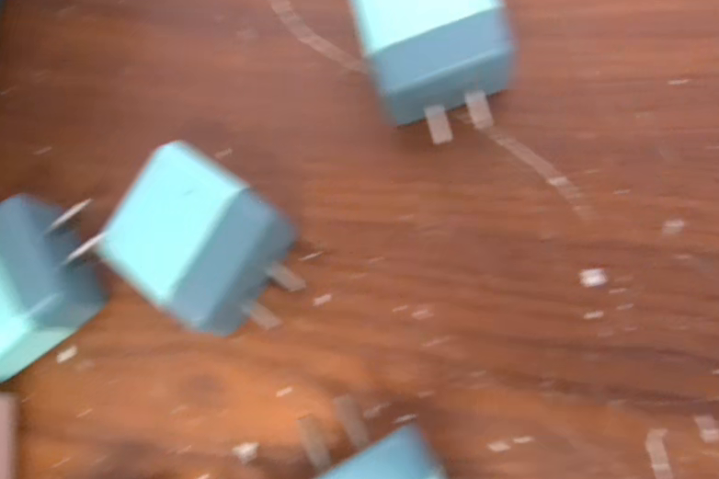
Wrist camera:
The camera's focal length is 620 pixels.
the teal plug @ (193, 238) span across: 2.1 in
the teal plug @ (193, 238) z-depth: 7.6 in
